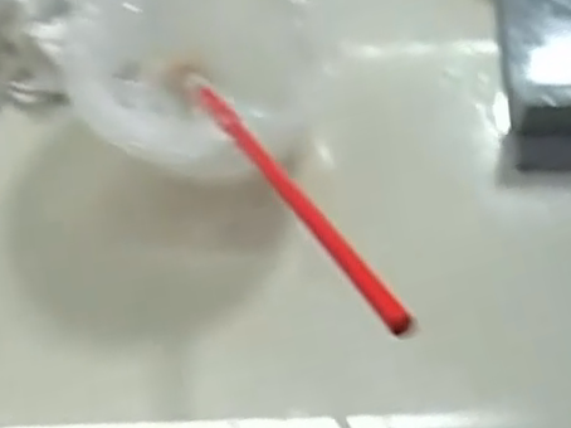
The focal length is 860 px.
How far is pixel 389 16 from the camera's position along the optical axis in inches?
17.46

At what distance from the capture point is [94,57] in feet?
1.196

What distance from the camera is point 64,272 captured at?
382 mm

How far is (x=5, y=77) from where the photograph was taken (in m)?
0.425

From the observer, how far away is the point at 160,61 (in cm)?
41.0

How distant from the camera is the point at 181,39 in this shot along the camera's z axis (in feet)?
1.358

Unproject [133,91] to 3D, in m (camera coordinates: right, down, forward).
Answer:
(-0.068, -0.056, 0.395)

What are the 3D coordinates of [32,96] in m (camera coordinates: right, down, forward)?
(-0.122, -0.058, 0.427)

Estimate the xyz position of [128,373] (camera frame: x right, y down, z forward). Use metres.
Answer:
(-0.066, 0.067, 0.373)

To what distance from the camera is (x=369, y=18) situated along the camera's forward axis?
0.444m

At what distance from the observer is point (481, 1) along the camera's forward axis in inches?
17.25

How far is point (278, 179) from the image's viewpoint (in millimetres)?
289
